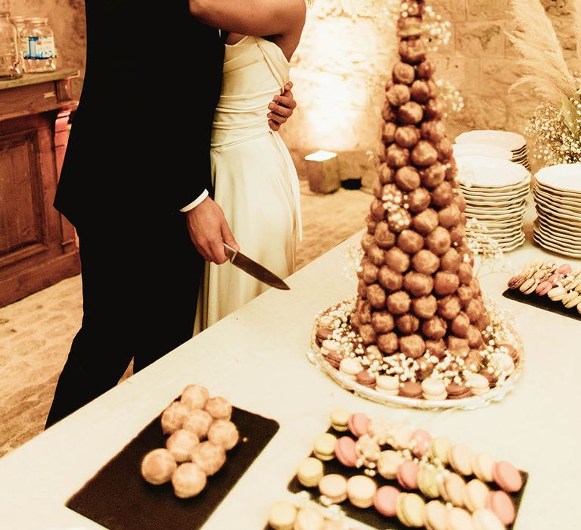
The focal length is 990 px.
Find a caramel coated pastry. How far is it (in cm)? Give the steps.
Pixel: (188, 481)
Edges: (178, 497), (197, 466)
Size in the image = sqrt((197 - 178)^2 + (497 - 466)^2) = 36 px
Real size ≈ 5.5 cm
Distance = focal length * real size / size in the image = 990 * 5.5 / 36 = 151.2 cm
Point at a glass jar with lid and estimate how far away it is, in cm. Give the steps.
Pixel: (38, 45)
Edges: (35, 17), (41, 71)
Size in the image = sqrt((41 - 35)^2 + (71 - 17)^2) = 54 px
Real size ≈ 20.3 cm
Distance = focal length * real size / size in the image = 990 * 20.3 / 54 = 372.2 cm
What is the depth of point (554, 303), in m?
1.974
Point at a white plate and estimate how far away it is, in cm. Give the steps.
Pixel: (493, 138)
Edges: (458, 135), (526, 141)
Size in the image = sqrt((526 - 458)^2 + (141 - 135)^2) = 68 px
Real size ≈ 19.1 cm
Distance = focal length * real size / size in the image = 990 * 19.1 / 68 = 278.1 cm
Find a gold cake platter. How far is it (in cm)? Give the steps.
Pixel: (424, 403)
Edges: (314, 364), (523, 366)
Size in the image = sqrt((523 - 314)^2 + (366 - 364)^2) = 209 px
Real size ≈ 35.7 cm
Distance = focal length * real size / size in the image = 990 * 35.7 / 209 = 169.1 cm
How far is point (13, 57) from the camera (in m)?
3.572
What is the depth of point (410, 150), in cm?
165.1
